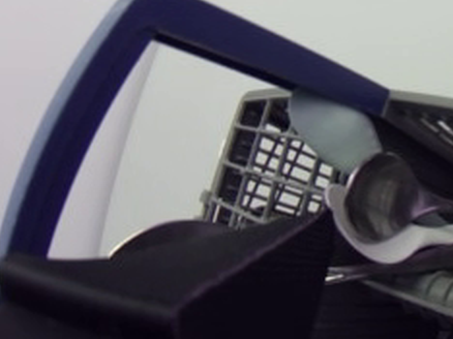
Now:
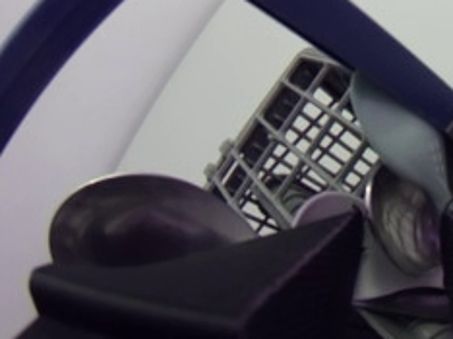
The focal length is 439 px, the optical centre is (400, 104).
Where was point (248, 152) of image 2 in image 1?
[225, 194]
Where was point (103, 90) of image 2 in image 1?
hidden
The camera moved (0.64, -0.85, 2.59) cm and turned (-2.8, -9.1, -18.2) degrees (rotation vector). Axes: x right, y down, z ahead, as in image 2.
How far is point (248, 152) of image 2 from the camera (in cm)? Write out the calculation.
Same point in image 1: (225, 194)
Lens distortion: too large to triangulate
Depth ≈ 16.3 cm
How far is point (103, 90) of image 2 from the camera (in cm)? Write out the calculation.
Same point in image 1: hidden, so can't triangulate
Depth ≈ 50.4 cm
